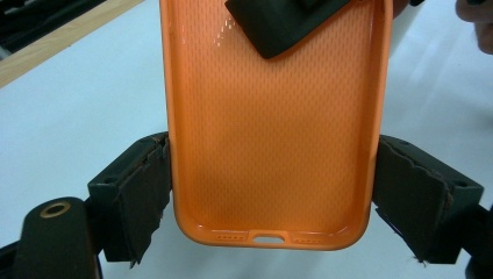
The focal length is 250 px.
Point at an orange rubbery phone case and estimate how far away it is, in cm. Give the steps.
Position in the image: (274, 119)
Opposite edges: (169, 124), (379, 124)
Size in the image = 379 - 169 = 210 px
Actual size: about 7.2 cm
Distance = focal length * actual size / size in the image = 250 * 7.2 / 210 = 8.6 cm
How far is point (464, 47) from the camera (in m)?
0.290
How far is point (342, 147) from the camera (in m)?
0.093
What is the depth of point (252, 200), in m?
0.097
